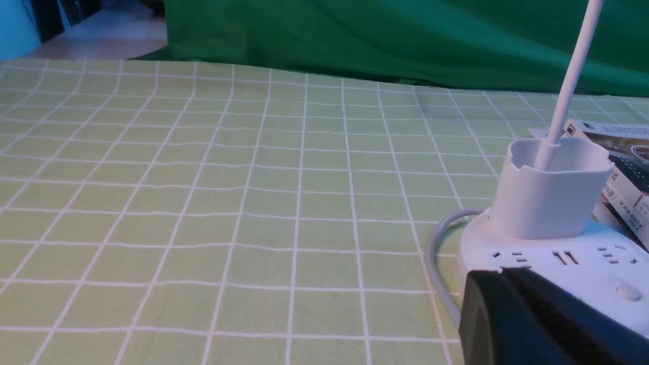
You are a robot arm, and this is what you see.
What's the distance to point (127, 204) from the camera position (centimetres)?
I'd say 39.2 centimetres.

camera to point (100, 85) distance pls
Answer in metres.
Somewhere near 0.577 metres.

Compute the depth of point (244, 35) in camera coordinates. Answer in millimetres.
Close to 613 millimetres.

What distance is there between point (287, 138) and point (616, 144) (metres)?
Somewhere around 0.315 metres.

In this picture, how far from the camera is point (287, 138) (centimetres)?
The depth is 49.3 centimetres.

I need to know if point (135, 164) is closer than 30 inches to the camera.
Yes.

